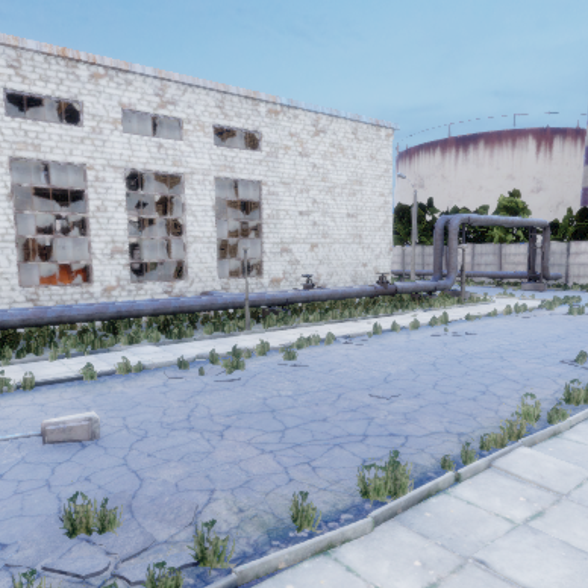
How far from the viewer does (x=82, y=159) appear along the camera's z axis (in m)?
20.7

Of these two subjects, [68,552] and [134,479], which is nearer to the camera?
[68,552]

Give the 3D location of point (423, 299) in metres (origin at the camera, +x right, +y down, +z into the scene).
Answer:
(7.55, 0.37, 28.38)

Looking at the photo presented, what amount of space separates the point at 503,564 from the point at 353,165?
27.8 m

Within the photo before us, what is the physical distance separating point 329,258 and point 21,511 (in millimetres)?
24918

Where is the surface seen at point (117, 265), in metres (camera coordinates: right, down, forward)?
(-7.92, -1.21, 21.75)

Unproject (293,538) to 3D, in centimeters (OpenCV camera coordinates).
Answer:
(-1, 261, 504)

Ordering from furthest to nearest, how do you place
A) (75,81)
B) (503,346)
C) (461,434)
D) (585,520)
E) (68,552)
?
(75,81)
(503,346)
(461,434)
(585,520)
(68,552)

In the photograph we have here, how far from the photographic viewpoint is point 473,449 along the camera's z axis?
684 centimetres

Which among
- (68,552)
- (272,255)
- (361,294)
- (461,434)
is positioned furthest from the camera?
(272,255)

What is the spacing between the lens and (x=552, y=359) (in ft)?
44.2

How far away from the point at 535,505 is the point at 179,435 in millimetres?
5341

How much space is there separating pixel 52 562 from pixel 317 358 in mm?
9892

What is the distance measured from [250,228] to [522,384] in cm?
1899

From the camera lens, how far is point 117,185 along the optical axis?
21603mm

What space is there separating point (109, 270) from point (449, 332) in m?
14.6

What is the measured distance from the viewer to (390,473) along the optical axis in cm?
594

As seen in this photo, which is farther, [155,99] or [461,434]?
[155,99]

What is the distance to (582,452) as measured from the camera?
7.20 m

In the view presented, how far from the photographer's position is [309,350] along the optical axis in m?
15.1

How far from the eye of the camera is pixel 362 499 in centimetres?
586

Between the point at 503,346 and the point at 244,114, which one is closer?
the point at 503,346

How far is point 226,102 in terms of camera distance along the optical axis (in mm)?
24712
